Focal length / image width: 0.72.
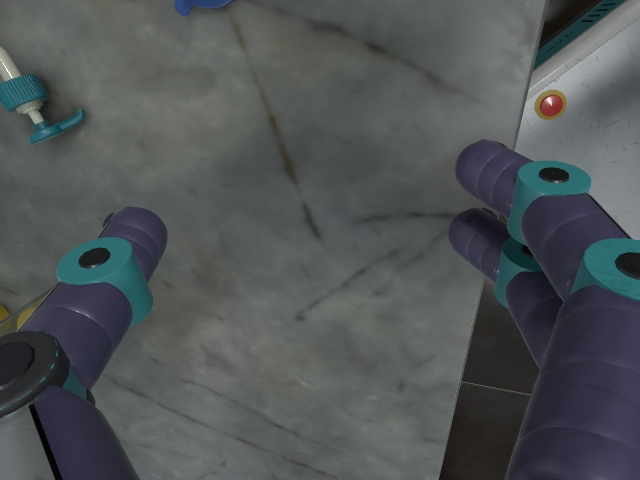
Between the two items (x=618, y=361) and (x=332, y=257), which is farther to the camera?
(x=332, y=257)

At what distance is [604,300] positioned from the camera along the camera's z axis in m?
0.065

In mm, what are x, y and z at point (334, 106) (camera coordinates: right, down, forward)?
(10, -94, 327)

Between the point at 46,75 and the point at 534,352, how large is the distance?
1.344 feet

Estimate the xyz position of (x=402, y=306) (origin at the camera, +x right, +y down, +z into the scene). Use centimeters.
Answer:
(6.8, 5.5, 38.3)

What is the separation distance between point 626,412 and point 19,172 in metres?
0.481

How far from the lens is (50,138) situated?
382mm

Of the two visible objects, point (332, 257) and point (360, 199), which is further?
point (332, 257)

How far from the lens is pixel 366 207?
35.3 cm

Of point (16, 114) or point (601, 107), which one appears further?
point (601, 107)

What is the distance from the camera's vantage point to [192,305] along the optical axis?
1.426 ft

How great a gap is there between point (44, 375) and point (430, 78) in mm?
289

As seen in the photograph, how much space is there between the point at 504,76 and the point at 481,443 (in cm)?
137.8

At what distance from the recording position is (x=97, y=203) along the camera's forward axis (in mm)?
410

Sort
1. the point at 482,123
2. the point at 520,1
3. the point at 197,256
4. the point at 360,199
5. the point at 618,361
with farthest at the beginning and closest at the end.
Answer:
the point at 197,256
the point at 360,199
the point at 482,123
the point at 520,1
the point at 618,361

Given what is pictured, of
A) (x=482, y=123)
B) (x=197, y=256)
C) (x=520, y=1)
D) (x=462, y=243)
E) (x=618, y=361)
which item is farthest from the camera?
(x=197, y=256)

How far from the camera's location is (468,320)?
1.227ft

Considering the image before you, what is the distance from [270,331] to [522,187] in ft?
1.174

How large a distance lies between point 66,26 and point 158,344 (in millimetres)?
292

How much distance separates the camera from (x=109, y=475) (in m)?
0.061

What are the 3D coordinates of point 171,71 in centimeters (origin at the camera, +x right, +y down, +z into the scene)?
(-11.0, -12.5, 34.3)

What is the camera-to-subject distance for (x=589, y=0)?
887mm

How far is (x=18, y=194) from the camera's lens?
426 mm
